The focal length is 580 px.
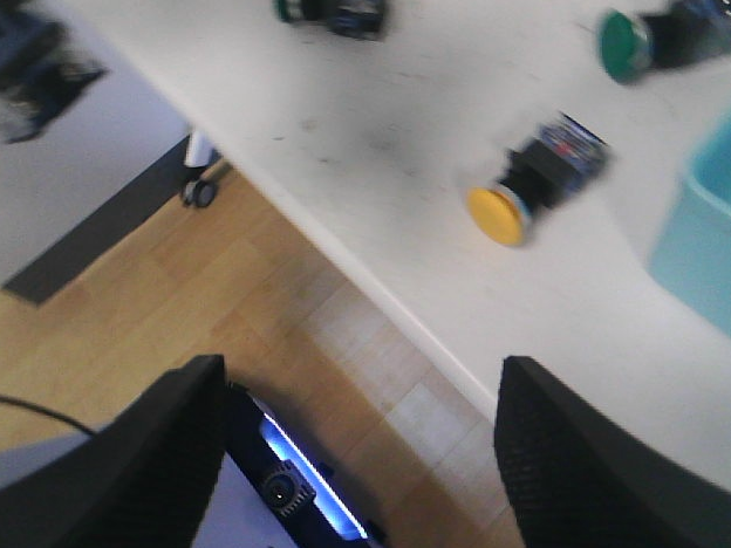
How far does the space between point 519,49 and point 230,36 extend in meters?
0.21

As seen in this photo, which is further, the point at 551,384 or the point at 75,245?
the point at 75,245

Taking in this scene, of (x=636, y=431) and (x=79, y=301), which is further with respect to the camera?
(x=79, y=301)

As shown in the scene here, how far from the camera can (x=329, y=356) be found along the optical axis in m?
1.10

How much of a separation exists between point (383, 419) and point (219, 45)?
75.7 cm

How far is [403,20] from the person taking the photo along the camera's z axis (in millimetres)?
417

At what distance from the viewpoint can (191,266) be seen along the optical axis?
119.3 cm

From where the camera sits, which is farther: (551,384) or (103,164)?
(103,164)

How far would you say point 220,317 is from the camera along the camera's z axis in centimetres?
115.0

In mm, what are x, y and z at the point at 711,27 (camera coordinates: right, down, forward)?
(203, -145, 339)

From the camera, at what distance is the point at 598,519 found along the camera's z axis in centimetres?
7.6

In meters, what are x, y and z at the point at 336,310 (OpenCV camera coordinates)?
(-0.056, 0.072, 1.122)

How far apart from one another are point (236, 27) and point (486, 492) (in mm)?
821

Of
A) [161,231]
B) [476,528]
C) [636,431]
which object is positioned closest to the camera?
[636,431]

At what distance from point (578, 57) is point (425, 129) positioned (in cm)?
11.3

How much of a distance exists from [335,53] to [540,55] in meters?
0.14

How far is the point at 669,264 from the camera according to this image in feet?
0.98

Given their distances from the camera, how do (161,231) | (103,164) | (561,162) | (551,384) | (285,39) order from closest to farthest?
1. (551,384)
2. (561,162)
3. (285,39)
4. (103,164)
5. (161,231)

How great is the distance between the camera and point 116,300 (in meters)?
1.18

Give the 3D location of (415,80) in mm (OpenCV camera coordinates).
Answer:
(35, -134, 398)

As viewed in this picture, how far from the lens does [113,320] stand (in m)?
1.17

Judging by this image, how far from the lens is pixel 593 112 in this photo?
1.210 ft

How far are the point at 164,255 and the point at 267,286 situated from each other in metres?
0.24
